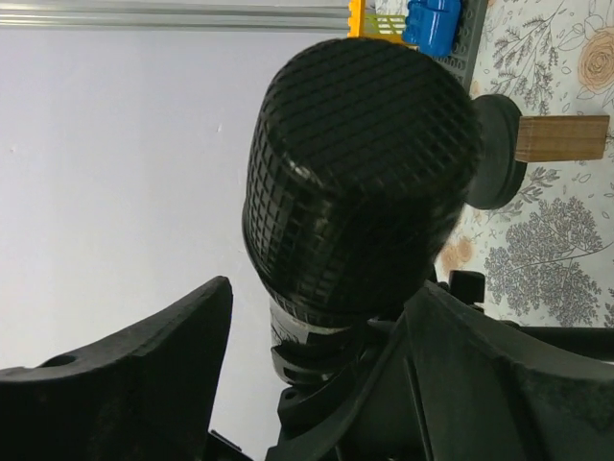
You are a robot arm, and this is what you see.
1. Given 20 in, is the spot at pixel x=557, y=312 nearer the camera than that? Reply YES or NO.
YES
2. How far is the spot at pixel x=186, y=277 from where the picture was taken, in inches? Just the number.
24.7
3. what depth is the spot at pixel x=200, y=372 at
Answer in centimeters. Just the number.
11.2
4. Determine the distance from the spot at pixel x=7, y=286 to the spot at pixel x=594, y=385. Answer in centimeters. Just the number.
71.2
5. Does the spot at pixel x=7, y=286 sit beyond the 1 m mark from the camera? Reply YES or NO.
NO
